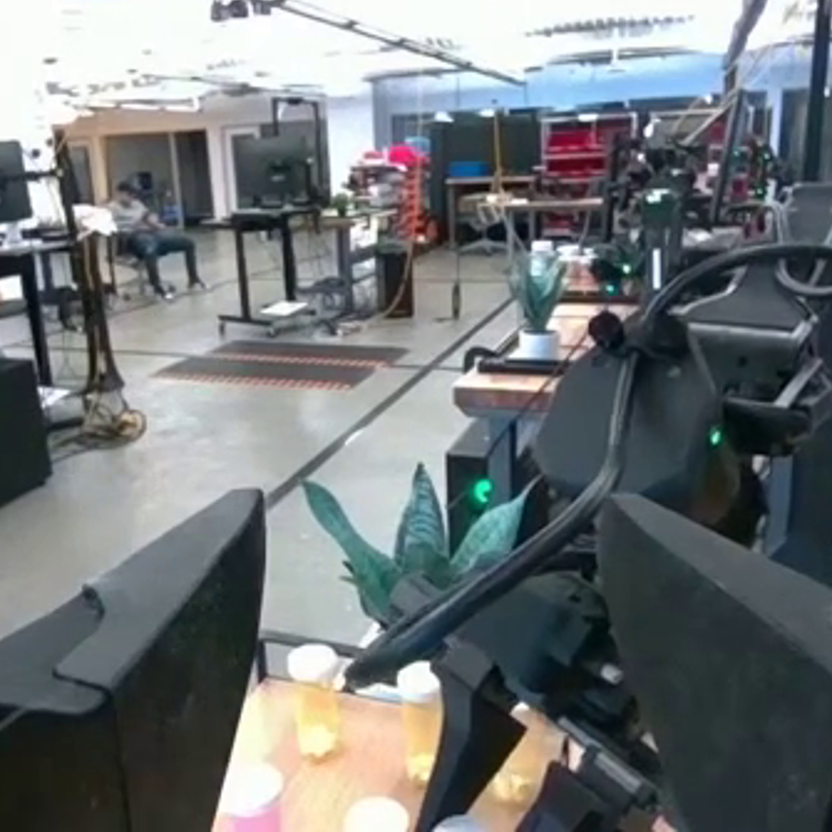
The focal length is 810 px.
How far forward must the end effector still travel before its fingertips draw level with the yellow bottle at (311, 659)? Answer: 11 inches.
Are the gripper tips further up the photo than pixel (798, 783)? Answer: Yes.
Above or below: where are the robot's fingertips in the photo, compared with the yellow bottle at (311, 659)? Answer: Above.
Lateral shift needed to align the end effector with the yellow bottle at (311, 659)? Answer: Left: 2 inches.
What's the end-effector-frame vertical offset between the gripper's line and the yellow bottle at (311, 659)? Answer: Down: 10 inches.
